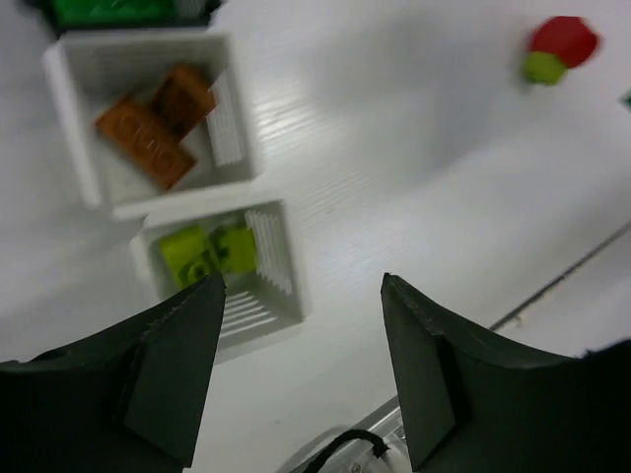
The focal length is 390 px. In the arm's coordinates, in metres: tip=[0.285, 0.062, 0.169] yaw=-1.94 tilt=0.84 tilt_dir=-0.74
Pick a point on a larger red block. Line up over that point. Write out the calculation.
Larger red block: at (564, 36)
Spot straight below the gripper: (236, 245)
Error right in the picture ~ 0.331 m
Error up in the picture ~ 0.191 m
Picture right, in the arm's axes = (cos(yaw), sin(yaw)) = (cos(-1.94), sin(-1.94)) = (-0.361, -0.933)
Picture up, in the arm's axes = (-sin(yaw), cos(yaw)) = (0.933, -0.361)
Move = error right * picture right + error up * picture up = 0.331 * (-0.361, -0.933) + 0.191 * (0.933, -0.361) = (0.059, -0.378) m
New position = tip + move = (0.285, 0.062) + (0.059, -0.378) = (0.344, -0.316) m
Distance to move = sqrt(0.059**2 + (-0.378)**2) = 0.383 m
Lined up before moving (within 0.02 m)? 0.383 >= 0.02, so no
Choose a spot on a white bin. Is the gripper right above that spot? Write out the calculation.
White bin: at (93, 68)
Spot straight below the gripper: (236, 245)
Error right in the picture ~ -0.079 m
Error up in the picture ~ 0.100 m
Picture right, in the arm's axes = (cos(yaw), sin(yaw)) = (cos(-1.94), sin(-1.94)) = (-0.361, -0.933)
Picture up, in the arm's axes = (-sin(yaw), cos(yaw)) = (0.933, -0.361)
Move = error right * picture right + error up * picture up = -0.079 * (-0.361, -0.933) + 0.100 * (0.933, -0.361) = (0.122, 0.038) m
New position = tip + move = (0.285, 0.062) + (0.122, 0.038) = (0.407, 0.100) m
Distance to move = sqrt(0.122**2 + 0.038**2) = 0.128 m
Lined up (within 0.02 m)? 0.128 >= 0.02, so no
